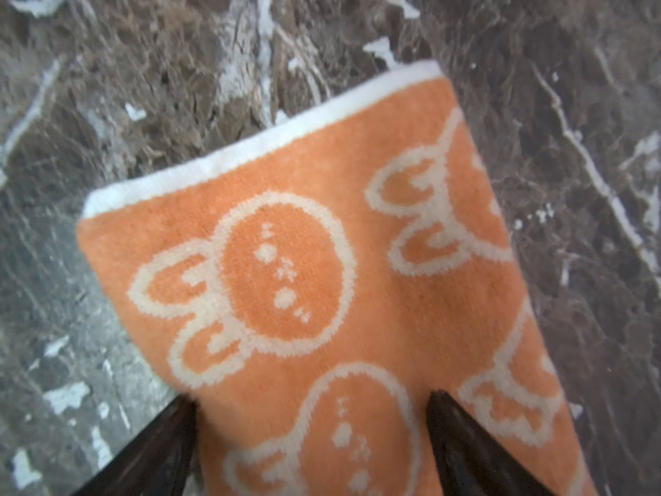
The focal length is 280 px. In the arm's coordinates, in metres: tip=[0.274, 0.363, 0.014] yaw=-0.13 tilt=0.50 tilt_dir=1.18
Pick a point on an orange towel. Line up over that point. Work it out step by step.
Orange towel: pixel (306, 267)
Spot straight below the gripper: (308, 407)
Gap right in the picture ≈ -0.002 m
Gap up in the picture ≈ 0.044 m
Picture right, in the arm's axes = (cos(yaw), sin(yaw)) = (cos(-0.13), sin(-0.13)) = (0.992, -0.130)
Picture up, in the arm's axes = (-sin(yaw), cos(yaw)) = (0.130, 0.992)
Move = gap right × picture right + gap up × picture up = -0.002 × (0.992, -0.130) + 0.044 × (0.130, 0.992) = (0.004, 0.044) m
Target = tip + move = (0.274, 0.363) + (0.004, 0.044) = (0.278, 0.407) m
Distance to move = √(0.004² + 0.044²) = 0.044 m
Already lined up (within 0.02 m)? 0.044 ≥ 0.02, so no
